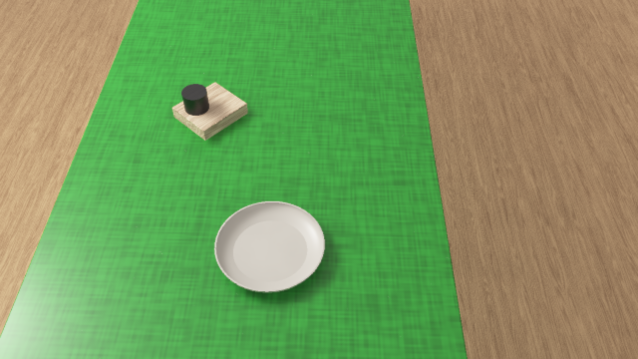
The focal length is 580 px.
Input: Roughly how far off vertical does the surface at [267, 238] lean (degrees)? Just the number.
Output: 90
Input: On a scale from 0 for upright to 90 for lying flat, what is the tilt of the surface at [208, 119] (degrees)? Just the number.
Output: 89
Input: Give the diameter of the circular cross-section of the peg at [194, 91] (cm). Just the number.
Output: 4
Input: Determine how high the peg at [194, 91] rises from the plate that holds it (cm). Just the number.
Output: 3
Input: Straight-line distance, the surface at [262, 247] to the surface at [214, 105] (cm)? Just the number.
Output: 26
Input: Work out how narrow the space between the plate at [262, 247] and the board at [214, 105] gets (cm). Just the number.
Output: 15
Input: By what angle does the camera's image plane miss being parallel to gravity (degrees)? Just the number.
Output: 48
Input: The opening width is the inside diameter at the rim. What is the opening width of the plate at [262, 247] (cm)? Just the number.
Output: 13
